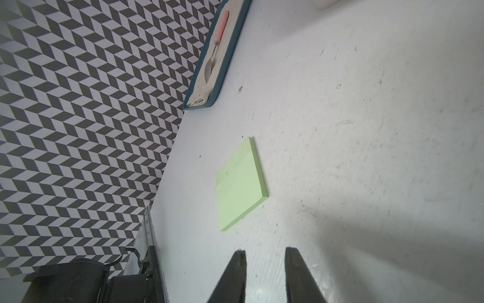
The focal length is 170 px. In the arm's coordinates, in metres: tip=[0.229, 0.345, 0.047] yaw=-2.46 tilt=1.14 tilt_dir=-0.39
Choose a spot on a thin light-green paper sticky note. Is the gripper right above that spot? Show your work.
Thin light-green paper sticky note: pixel (241, 184)
Where the gripper would land: (297, 253)
Error right in the picture ≈ -0.059 m
Error up in the picture ≈ 0.059 m
Picture right, in the arm's axes = (cos(yaw), sin(yaw)) = (cos(-2.46), sin(-2.46)) = (-0.777, -0.630)
Picture up, in the arm's axes = (-sin(yaw), cos(yaw)) = (0.630, -0.777)
Move = error right · picture right + error up · picture up = -0.059 · (-0.777, -0.630) + 0.059 · (0.630, -0.777) = (0.083, -0.009) m
Goal = tip + move = (0.229, 0.345) + (0.083, -0.009) = (0.312, 0.336) m
Distance to move = √(0.083² + (-0.009)²) = 0.083 m
Lined up (within 0.02 m)? 0.083 ≥ 0.02, so no
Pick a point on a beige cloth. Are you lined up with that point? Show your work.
Beige cloth: pixel (202, 90)
Where the gripper would land: (297, 253)
Error right in the picture ≈ -0.185 m
Error up in the picture ≈ 0.278 m
Picture right, in the arm's axes = (cos(yaw), sin(yaw)) = (cos(-2.46), sin(-2.46)) = (-0.777, -0.630)
Picture up, in the arm's axes = (-sin(yaw), cos(yaw)) = (0.630, -0.777)
Move = error right · picture right + error up · picture up = -0.185 · (-0.777, -0.630) + 0.278 · (0.630, -0.777) = (0.319, -0.099) m
Goal = tip + move = (0.229, 0.345) + (0.319, -0.099) = (0.548, 0.246) m
Distance to move = √(0.319² + (-0.099)²) = 0.334 m
Lined up (within 0.02 m)? 0.334 ≥ 0.02, so no
